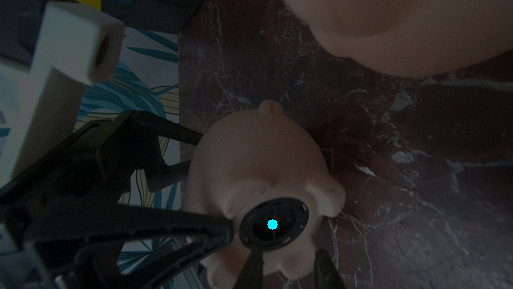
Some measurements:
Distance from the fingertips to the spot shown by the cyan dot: 4.3 cm.
